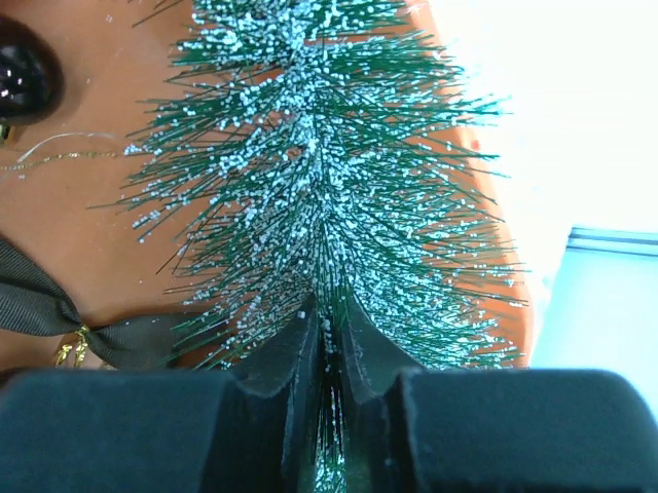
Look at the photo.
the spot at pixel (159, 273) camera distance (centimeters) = 21
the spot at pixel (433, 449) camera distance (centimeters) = 3
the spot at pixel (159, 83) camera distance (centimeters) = 20
